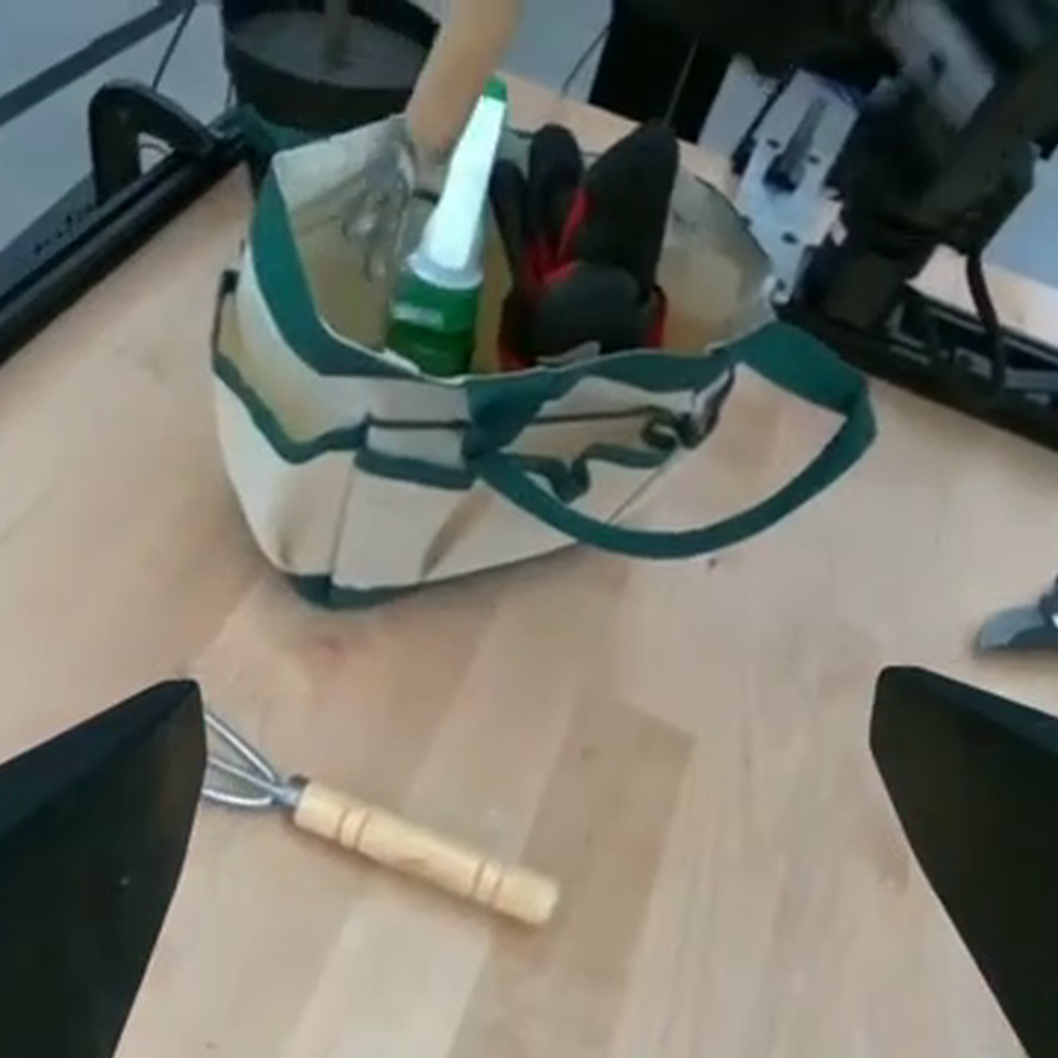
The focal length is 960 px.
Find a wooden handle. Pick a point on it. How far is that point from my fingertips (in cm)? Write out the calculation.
Where the fingertips would meet: at (532, 707), depth: about 11.0 cm
Wooden handle: at (399, 844), depth: about 32.4 cm
Forward = object depth - fingertip depth = 32.4 - 11.0 = 21.4 cm
Right of the fingertips: about -2.5 cm
Down from the fingertips: about 8.4 cm
Straight-line distance = sqrt(forward^2 + right^2 + down^2) = sqrt(21.4^2 + (-2.5)^2 + 8.4^2) = 23.1 cm
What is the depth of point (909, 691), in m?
0.10
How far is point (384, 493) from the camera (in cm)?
32.2
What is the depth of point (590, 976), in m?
0.32
